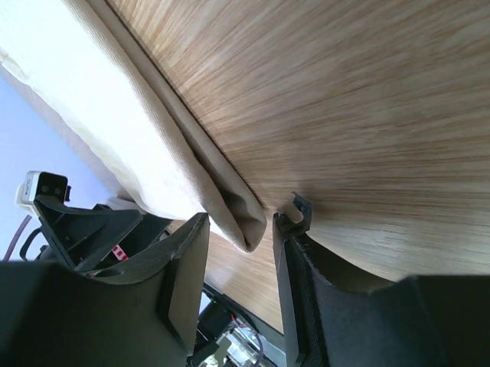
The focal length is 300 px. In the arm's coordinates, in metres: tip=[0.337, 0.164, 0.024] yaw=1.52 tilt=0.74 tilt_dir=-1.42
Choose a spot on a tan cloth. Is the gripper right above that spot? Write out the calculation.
Tan cloth: pixel (80, 61)
Where the gripper would land: (240, 219)
Error right in the image ≈ -0.109 m
Error up in the image ≈ 0.039 m
Image right, in the arm's axes = (cos(yaw), sin(yaw)) = (cos(1.52), sin(1.52)) = (0.051, 0.999)
Image up, in the arm's axes = (-sin(yaw), cos(yaw)) = (-0.999, 0.051)
Move = error right * image right + error up * image up = -0.109 * (0.051, 0.999) + 0.039 * (-0.999, 0.051) = (-0.045, -0.107) m
Goal = tip + move = (0.337, 0.164) + (-0.045, -0.107) = (0.292, 0.057) m
Distance to move = sqrt((-0.045)^2 + (-0.107)^2) = 0.116 m
Lined up (within 0.02 m)? 0.116 >= 0.02, so no
